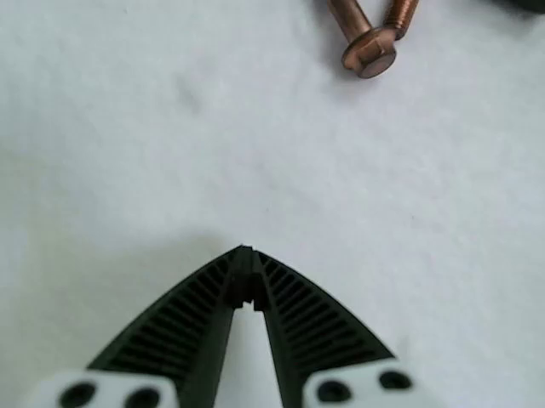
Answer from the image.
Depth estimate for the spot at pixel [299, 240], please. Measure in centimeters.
Approximately 14.2 cm.
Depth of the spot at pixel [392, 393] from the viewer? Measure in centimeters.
Approximately 7.0 cm.
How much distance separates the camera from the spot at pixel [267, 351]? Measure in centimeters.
Its depth is about 13.7 cm.
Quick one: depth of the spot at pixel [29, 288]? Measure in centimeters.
The depth is 14.7 cm.
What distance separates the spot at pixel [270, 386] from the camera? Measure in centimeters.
13.6 cm.
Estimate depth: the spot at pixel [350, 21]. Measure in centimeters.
About 14.4 cm.
